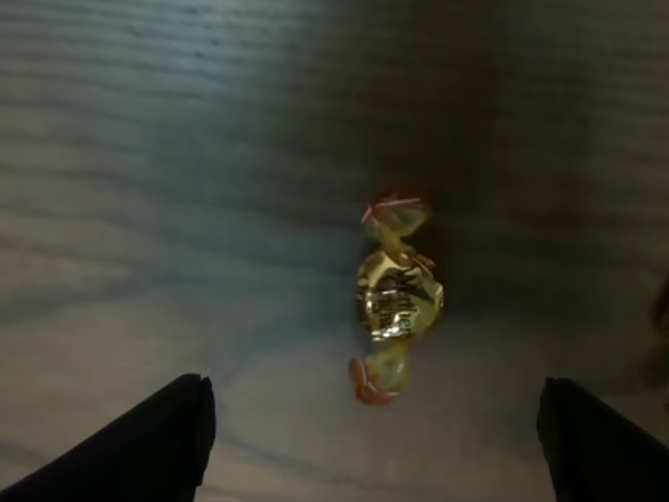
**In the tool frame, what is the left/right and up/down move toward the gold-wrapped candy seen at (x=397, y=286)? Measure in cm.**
right: 0.3 centimetres, then up: 0.1 centimetres

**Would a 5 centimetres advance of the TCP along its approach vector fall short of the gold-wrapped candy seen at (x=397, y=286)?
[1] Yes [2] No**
[2]

